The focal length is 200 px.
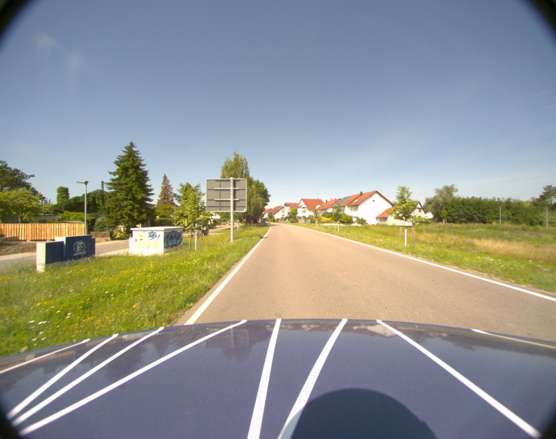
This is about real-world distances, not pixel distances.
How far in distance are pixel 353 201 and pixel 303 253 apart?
59.8 metres

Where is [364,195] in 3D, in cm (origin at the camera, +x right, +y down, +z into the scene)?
(2719, -831, 6233)

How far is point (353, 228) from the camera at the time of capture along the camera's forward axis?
4623cm

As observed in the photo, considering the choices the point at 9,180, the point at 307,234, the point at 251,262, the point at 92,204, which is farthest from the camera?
the point at 9,180

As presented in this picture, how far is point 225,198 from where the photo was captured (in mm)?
14538

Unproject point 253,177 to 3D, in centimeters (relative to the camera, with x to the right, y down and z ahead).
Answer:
(-605, -1020, 4528)

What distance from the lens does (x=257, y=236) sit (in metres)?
15.9

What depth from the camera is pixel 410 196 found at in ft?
39.6

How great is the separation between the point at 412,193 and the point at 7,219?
41.4 m

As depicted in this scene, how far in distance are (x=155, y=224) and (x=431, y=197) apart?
8972cm

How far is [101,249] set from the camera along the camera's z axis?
17.7 m

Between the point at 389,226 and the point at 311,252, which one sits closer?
the point at 311,252

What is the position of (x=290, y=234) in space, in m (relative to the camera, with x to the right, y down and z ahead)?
(1.35, 1.43, 22.07)

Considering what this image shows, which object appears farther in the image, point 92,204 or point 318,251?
point 92,204

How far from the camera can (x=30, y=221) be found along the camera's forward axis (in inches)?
972

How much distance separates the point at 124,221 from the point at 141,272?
26.5 metres

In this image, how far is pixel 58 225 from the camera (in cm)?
2234

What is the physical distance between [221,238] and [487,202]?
7675cm

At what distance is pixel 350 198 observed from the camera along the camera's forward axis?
68586mm

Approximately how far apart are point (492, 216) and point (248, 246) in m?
76.1

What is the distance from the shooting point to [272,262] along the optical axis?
7672 mm

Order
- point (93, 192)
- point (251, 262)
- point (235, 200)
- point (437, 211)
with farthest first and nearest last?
1. point (437, 211)
2. point (93, 192)
3. point (235, 200)
4. point (251, 262)

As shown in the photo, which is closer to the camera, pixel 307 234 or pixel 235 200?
pixel 235 200
